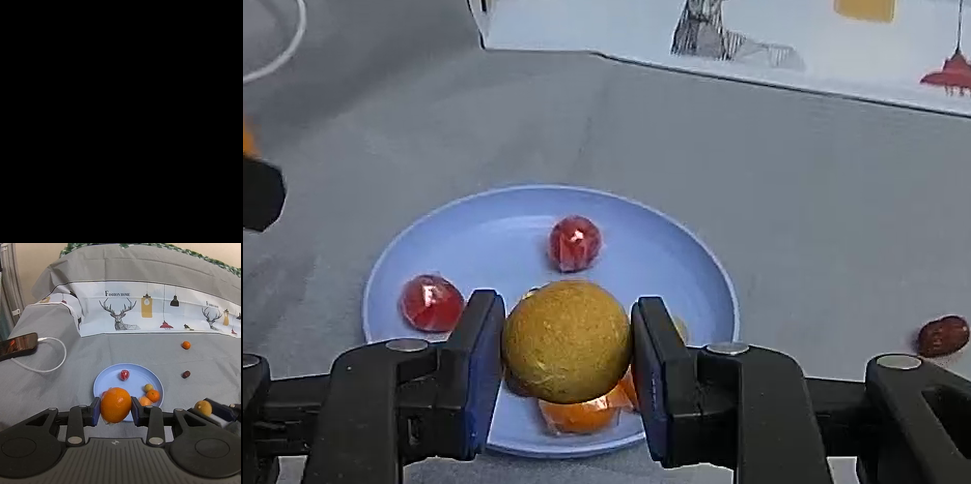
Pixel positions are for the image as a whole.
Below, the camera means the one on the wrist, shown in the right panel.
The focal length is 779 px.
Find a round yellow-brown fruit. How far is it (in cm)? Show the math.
Location: (567, 337)
Edges: (567, 280), (567, 404)
Size in pixels = 404 - 280 = 124 px
Physical size ≈ 2.2 cm
Depth = focal length · physical size / size in pixels = 779 · 2.2 / 124 = 13.8 cm
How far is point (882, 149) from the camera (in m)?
0.574
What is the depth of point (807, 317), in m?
0.427
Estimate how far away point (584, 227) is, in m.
0.448
